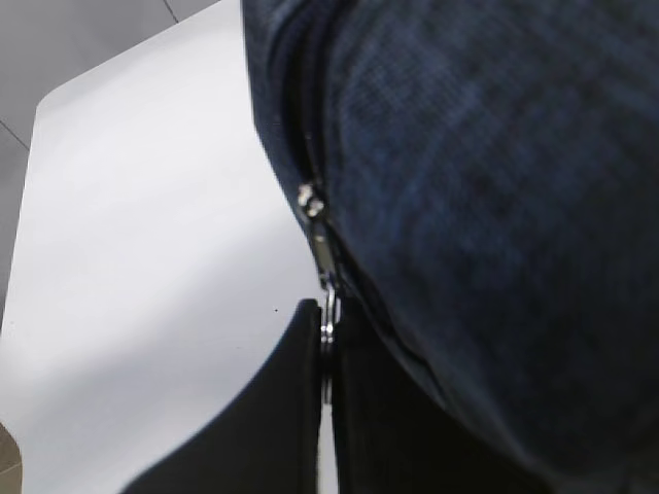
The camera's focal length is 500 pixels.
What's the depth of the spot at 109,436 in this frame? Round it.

The estimated depth of the spot at 109,436 from the camera is 24 cm.

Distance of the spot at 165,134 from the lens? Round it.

Along the camera's viewing axis, the spot at 165,134 is 42 cm out.

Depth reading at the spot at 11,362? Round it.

The spot at 11,362 appears at a camera distance of 30 cm.

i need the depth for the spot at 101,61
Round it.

The estimated depth of the spot at 101,61 from the camera is 107 cm.

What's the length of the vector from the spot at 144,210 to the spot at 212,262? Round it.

In the real scene, the spot at 144,210 and the spot at 212,262 are separated by 10 cm, point to point.

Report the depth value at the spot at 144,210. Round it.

In camera coordinates, the spot at 144,210 has a depth of 36 cm.

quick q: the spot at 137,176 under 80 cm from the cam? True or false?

True.

